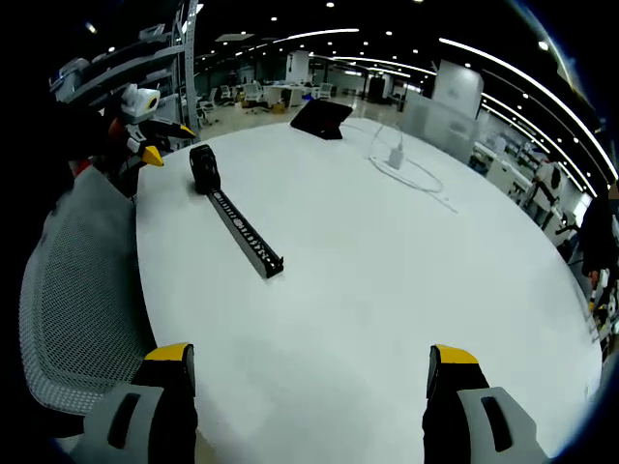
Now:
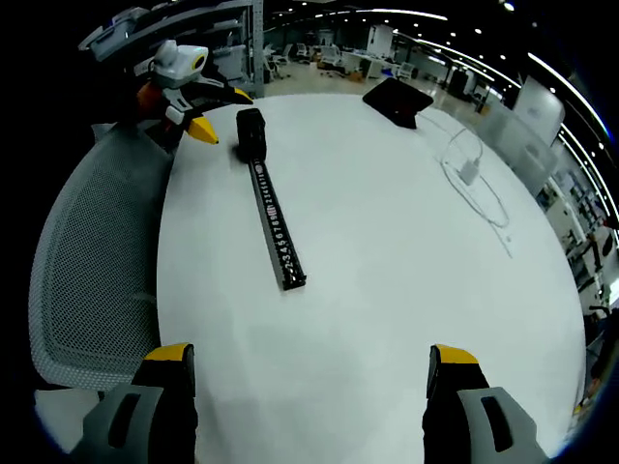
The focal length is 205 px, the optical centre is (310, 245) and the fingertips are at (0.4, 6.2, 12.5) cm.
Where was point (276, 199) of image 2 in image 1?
[239, 213]
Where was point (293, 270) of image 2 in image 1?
[270, 258]
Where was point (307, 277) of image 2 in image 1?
[283, 261]
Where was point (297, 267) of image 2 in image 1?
[273, 255]
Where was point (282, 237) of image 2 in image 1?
[253, 238]
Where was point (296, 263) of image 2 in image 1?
[271, 253]
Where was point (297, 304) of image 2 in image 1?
[280, 288]
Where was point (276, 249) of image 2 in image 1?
[250, 248]
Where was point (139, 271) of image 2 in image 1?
[123, 296]
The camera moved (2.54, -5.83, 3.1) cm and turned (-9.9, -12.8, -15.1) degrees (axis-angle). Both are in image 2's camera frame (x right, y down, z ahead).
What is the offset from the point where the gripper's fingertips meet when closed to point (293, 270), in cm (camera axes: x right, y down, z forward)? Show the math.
Same point in image 1: (270, 258)
Lens distortion: small
Without the rotation = (270, 258) rotated by (9.9, 12.8, 15.1) degrees = (318, 218)
Disparity in y = 218 - 270 = -52 px
Pixels from centre = 218 - 245 = -27 px
Depth = (focal length × move down - pixels from centre × move ahead) / disparity = (205 × (-5.83) - (-27) × 3.1) / (-52) = (-1195.15 - (-83.7)) / (-52) = -1111.45 / (-52) = 21.4 cm
Right of the camera = (x - centre x) × depth / focal length = (293 - 310) × 21.4 / 205 = -1.8 cm
Down from the camera = (y - centre y) × depth / focal length = (270 - 245) × 21.4 / 205 = 2.6 cm
From the fingertips = (right, down, depth) - fingertips = (-1.8, 2.6, 21.4) - (0.4, 6.2, 12.5) = (-2.2, -3.6, 8.9) cm
Between the fingers? no
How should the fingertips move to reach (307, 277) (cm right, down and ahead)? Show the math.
Same point in image 1: (283, 261)
Lens distortion: small
Without the rotation = (283, 261) rotated by (9.9, 12.8, 15.1) degrees = (330, 224)
Disparity in y = 224 - 277 = -53 px
Pixels from centre = 224 - 245 = -21 px
Depth = (focal length × move down - pixels from centre × move ahead) / disparity = (205 × (-5.83) - (-21) × 3.1) / (-53) = (-1195.15 - (-65.1)) / (-53) = -1130.05 / (-53) = 21.3 cm
Right of the camera = (x - centre x) × depth / focal length = (307 - 310) × 21.3 / 205 = -0.3 cm
Down from the camera = (y - centre y) × depth / focal length = (277 - 245) × 21.3 / 205 = 3.3 cm
From the fingertips = (right, down, depth) - fingertips = (-0.3, 3.3, 21.3) - (0.4, 6.2, 12.5) = (-0.7, -2.9, 8.8) cm
Between the fingers? no
